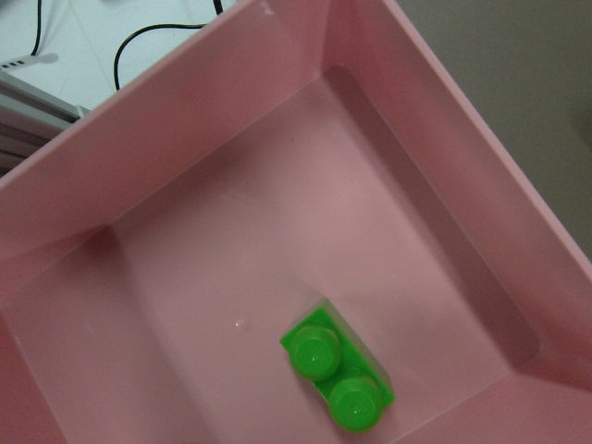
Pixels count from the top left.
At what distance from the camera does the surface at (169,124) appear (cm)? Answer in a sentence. From where the picture was taken, the surface at (169,124) is about 23 centimetres away.
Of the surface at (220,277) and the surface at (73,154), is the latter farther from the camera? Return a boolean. False
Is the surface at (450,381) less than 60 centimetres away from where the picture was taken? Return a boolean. True
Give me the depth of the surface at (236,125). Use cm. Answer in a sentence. Looking through the camera, the surface at (236,125) is about 28 centimetres away.
